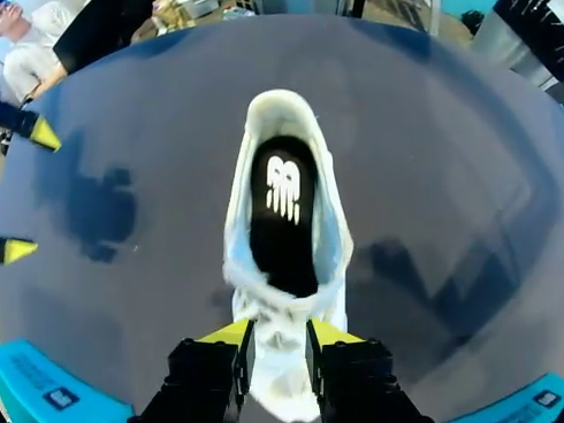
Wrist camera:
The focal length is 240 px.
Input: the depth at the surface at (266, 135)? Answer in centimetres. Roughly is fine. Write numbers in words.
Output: Eighteen centimetres.
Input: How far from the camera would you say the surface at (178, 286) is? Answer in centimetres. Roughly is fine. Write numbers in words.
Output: Twenty-five centimetres.
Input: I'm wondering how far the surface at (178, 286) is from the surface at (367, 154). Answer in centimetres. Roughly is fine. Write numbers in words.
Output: Twenty-six centimetres.
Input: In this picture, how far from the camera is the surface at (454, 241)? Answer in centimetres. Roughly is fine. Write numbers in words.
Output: Twenty-four centimetres.
